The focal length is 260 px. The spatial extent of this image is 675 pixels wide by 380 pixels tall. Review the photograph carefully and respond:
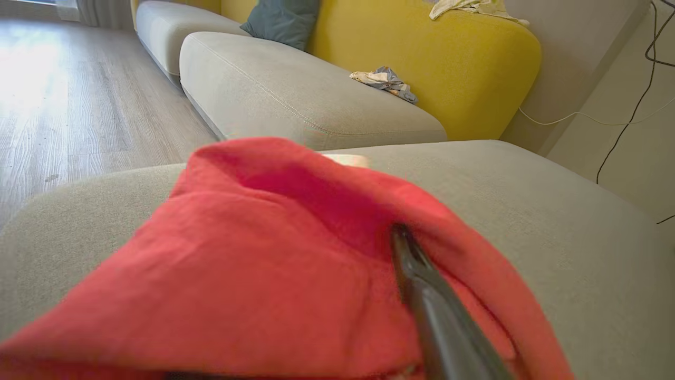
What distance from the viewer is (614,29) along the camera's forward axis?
0.726 m

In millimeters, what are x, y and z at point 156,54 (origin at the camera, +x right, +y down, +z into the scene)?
(-967, -727, 1373)

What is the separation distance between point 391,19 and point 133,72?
1449 mm

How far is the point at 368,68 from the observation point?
3.439 ft

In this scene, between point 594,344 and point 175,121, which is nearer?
point 594,344

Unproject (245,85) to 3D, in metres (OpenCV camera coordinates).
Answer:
(-0.251, -0.285, 0.714)

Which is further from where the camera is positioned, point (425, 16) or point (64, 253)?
point (425, 16)

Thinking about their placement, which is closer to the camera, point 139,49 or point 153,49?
point 153,49

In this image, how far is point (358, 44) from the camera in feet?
3.507

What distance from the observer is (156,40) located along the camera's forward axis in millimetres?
1336

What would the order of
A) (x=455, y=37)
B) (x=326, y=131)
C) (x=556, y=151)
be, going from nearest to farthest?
1. (x=326, y=131)
2. (x=455, y=37)
3. (x=556, y=151)

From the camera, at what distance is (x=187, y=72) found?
1060 millimetres

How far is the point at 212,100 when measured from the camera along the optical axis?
0.893 meters

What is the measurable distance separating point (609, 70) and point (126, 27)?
11.121 feet

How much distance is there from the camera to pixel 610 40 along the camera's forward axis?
73.8 cm

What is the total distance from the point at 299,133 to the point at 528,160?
1.714 feet

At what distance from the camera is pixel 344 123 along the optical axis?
1.882 feet

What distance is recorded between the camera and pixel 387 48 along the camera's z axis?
3.216 ft

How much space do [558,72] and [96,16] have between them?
3275mm

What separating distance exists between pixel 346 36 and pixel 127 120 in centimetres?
95.2

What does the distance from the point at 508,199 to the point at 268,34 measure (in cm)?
129.7

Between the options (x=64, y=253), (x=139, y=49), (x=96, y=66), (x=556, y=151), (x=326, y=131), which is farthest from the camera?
(x=139, y=49)

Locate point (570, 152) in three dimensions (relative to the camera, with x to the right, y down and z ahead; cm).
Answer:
(93.7, -15.1, 102.4)
